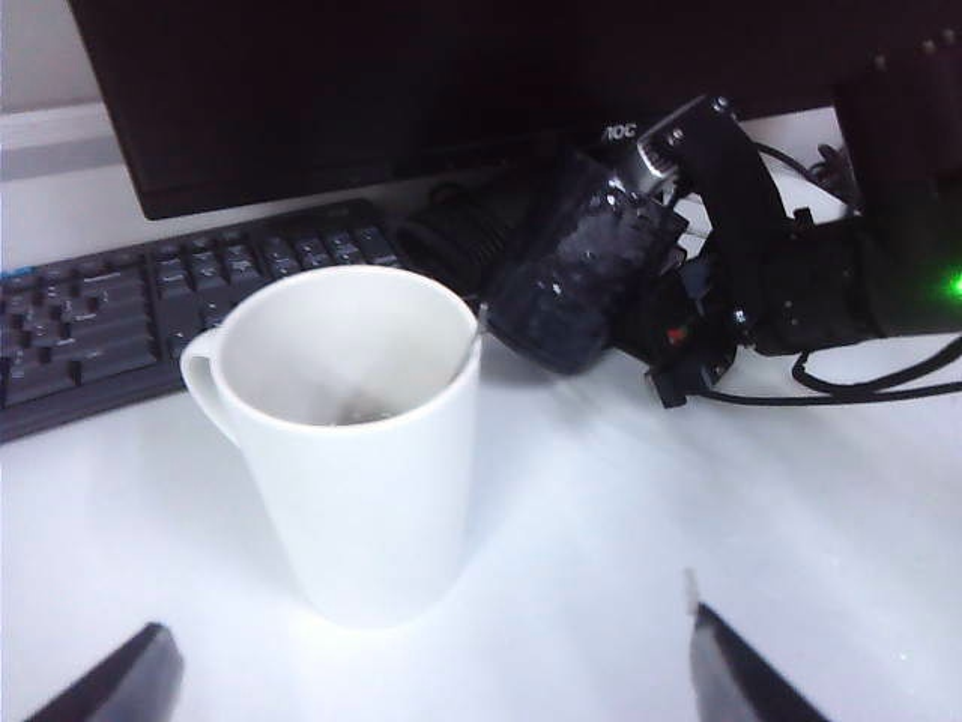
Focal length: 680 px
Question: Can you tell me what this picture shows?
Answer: A white mug stands on a white desk in front of a black keyboard and a dark monitor, with a black robotic arm reaching in from the right and two gripper tips at the bottom edge.

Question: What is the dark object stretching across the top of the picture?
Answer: It is a black AOC computer monitor.

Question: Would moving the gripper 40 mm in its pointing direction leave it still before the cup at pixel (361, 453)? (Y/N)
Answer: Y

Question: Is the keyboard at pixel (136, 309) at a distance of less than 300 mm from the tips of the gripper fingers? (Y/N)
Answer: N

